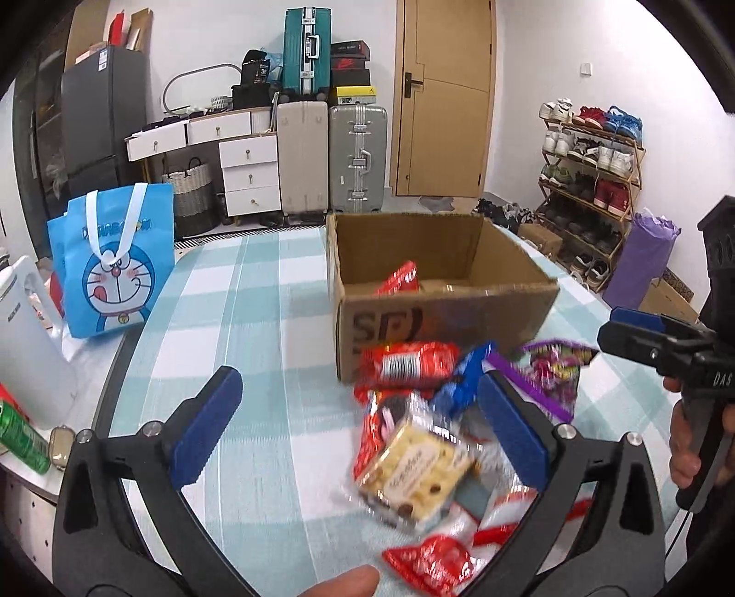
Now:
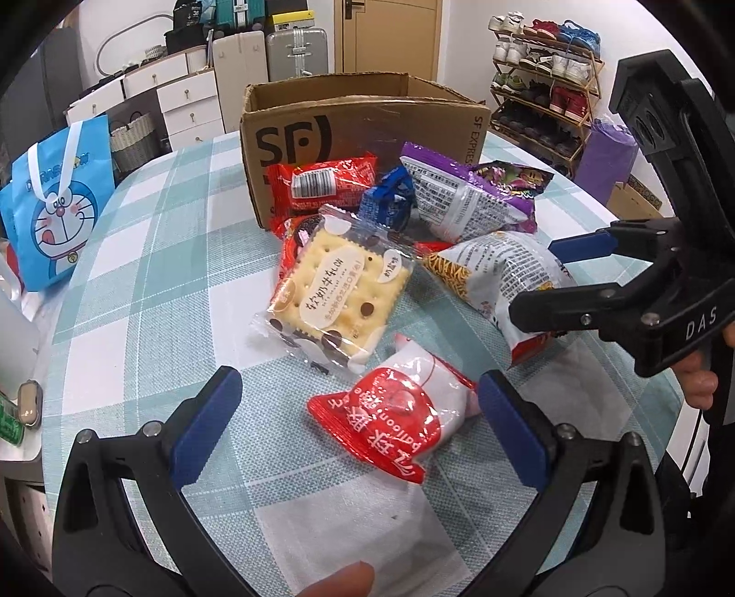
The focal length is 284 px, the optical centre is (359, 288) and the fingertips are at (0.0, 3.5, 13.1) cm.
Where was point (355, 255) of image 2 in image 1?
[433, 449]
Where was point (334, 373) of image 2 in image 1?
[400, 528]
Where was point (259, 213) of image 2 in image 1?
[341, 372]
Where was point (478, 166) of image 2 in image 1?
[539, 343]
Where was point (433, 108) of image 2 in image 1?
[508, 297]
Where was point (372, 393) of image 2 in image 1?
[432, 551]
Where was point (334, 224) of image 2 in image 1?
[419, 421]
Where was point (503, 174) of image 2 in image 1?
[559, 353]
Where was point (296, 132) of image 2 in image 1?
[392, 318]
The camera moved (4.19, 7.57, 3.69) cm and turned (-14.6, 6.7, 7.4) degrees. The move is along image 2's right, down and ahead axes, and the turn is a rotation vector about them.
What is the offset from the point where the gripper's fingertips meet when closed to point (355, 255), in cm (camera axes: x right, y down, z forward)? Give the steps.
Same point in image 1: (433, 449)
Lens distortion: too large to triangulate
Depth by eye ≈ 15.4 cm
Right of the camera = (x − centre x) × depth / focal length = (355 − 359) × 15.4 / 284 = -0.2 cm
Down from the camera = (y − centre y) × depth / focal length = (255 − 288) × 15.4 / 284 = -1.8 cm
From the fingertips = (right, down, depth) − fingertips = (-0.2, -1.8, 15.4) − (0.0, 3.5, 13.1) = (-0.2, -5.3, 2.3) cm
Between the fingers? no
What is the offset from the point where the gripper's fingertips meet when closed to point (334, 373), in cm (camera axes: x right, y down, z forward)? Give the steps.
Same point in image 1: (400, 528)
Lens distortion: too large to triangulate
Depth by eye ≈ 14.6 cm
Right of the camera = (x − centre x) × depth / focal length = (334 − 359) × 14.6 / 284 = -1.3 cm
Down from the camera = (y − centre y) × depth / focal length = (373 − 288) × 14.6 / 284 = 4.4 cm
From the fingertips = (right, down, depth) − fingertips = (-1.3, 4.4, 14.6) − (0.0, 3.5, 13.1) = (-1.3, 0.9, 1.5) cm
Between the fingers? maybe
